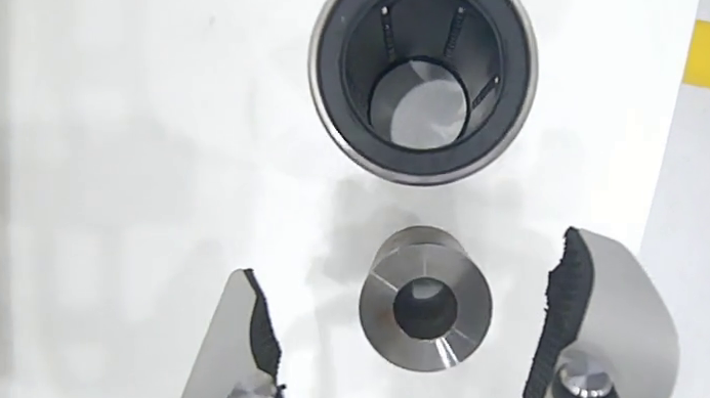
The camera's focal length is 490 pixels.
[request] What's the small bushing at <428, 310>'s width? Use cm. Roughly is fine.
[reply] Looks like 4 centimeters.
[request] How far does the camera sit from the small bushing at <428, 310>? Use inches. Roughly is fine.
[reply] It's 6 inches away.
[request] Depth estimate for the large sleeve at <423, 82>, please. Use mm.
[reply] 173 millimeters, roughly.
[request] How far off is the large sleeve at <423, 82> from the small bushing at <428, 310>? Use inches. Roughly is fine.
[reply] It comes to 3 inches.
